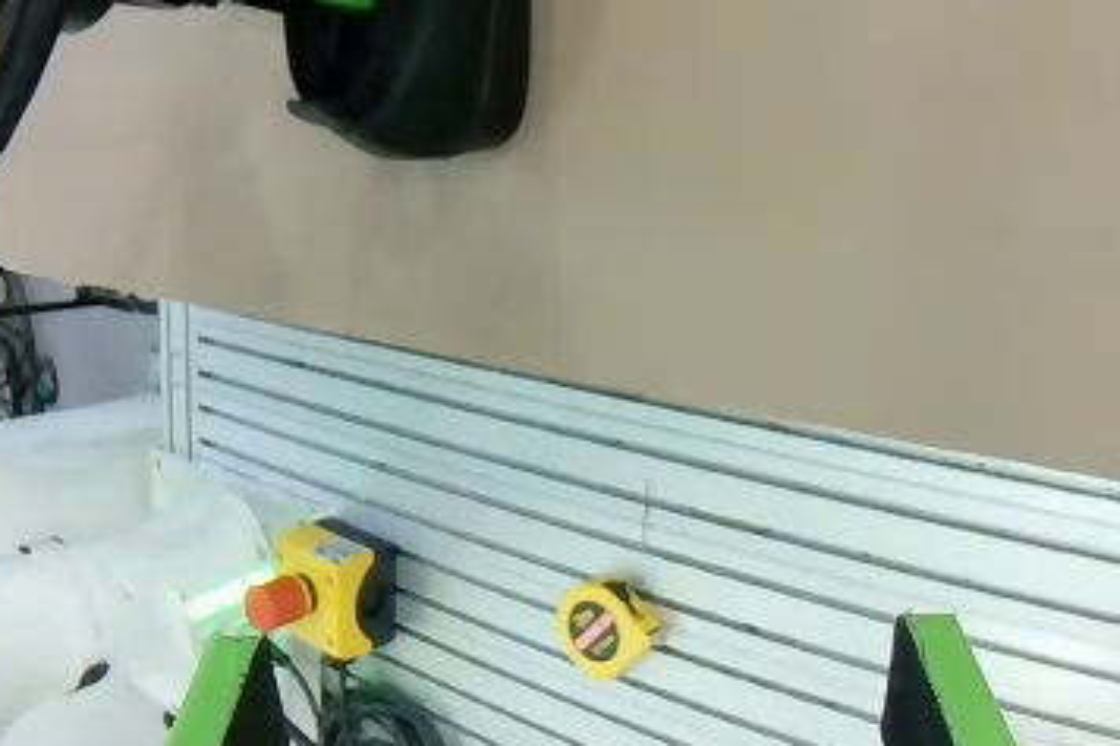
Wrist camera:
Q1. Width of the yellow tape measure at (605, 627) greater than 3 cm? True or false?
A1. True.

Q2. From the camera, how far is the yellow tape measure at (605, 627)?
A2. 67.2 cm.

